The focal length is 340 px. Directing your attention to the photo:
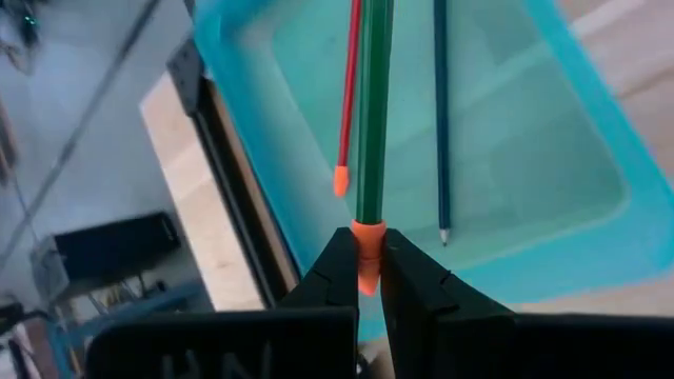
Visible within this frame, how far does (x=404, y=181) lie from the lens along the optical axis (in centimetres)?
24.0

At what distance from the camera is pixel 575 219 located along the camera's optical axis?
0.611 ft

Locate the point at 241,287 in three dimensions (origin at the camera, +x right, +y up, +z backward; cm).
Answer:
(-10.7, -10.4, -37.2)

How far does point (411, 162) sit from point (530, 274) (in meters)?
0.10

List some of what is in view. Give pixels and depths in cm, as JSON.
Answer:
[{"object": "red pencil", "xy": [348, 95], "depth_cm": 24.8}, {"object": "green pencil", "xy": [373, 105], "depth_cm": 9.0}, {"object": "teal-green bin", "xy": [548, 158], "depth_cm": 18.9}]

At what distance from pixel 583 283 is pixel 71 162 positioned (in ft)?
11.16

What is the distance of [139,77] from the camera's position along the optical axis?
190.0 centimetres

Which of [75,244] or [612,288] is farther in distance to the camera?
[75,244]

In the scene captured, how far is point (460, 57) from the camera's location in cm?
20.5

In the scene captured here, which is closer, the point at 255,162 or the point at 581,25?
the point at 581,25

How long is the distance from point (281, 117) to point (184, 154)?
0.16 m

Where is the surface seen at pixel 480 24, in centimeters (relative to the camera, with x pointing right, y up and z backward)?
(8.2, 9.8, -19.6)

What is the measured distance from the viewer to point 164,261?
6.906 feet

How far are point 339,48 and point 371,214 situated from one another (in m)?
0.19

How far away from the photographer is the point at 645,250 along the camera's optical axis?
0.17 meters

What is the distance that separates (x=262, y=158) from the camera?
0.818ft

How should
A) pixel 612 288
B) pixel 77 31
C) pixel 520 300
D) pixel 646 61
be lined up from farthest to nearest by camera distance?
pixel 77 31 > pixel 520 300 > pixel 612 288 > pixel 646 61

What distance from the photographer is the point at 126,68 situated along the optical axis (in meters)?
1.96
